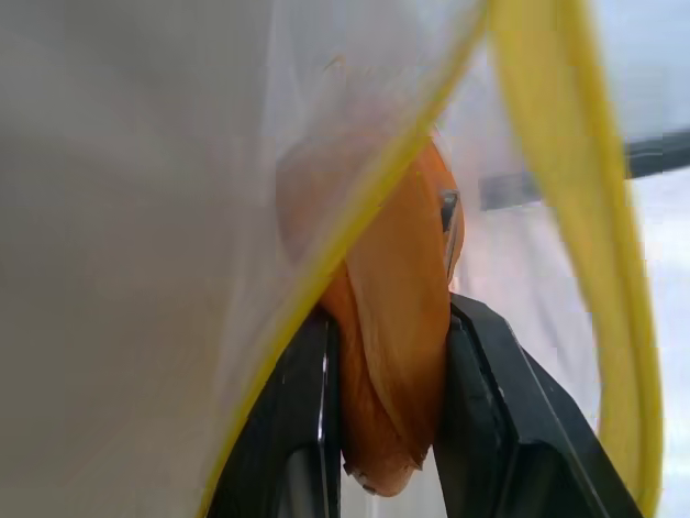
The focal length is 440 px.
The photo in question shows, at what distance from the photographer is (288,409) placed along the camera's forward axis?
61 mm

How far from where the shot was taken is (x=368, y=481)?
0.250 ft

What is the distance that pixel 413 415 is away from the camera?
7.0 centimetres

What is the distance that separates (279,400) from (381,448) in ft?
0.063

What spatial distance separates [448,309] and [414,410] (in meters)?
0.018

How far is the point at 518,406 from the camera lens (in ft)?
0.205

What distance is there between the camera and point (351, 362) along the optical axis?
0.068 meters

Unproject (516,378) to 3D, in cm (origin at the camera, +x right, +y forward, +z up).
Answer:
(2.5, 6.4, -1.8)

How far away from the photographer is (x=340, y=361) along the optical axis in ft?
0.222

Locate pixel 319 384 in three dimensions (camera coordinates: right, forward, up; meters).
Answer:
(-0.004, 0.062, -0.018)

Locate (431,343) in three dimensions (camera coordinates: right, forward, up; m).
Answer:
(0.014, 0.071, -0.014)

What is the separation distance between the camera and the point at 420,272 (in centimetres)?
7.0

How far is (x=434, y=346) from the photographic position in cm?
7.1

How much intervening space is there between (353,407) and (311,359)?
0.012 m

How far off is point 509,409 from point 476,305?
0.023m

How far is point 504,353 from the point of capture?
0.067 meters
